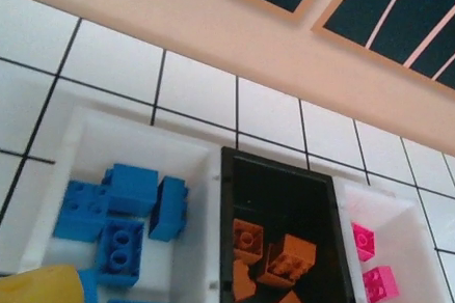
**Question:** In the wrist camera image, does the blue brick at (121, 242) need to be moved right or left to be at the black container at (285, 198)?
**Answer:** right

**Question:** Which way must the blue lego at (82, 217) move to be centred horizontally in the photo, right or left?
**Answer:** right

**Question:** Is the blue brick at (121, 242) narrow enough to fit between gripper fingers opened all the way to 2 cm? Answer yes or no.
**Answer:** No

